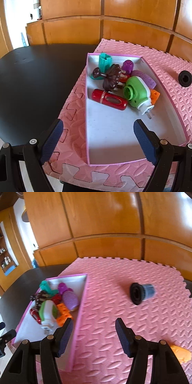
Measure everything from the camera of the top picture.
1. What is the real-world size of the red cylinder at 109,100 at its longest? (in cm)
7.2
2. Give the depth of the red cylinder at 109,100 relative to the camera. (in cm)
19.7
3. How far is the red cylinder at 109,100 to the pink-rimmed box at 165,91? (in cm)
14.2
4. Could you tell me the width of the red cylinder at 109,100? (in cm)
2.5
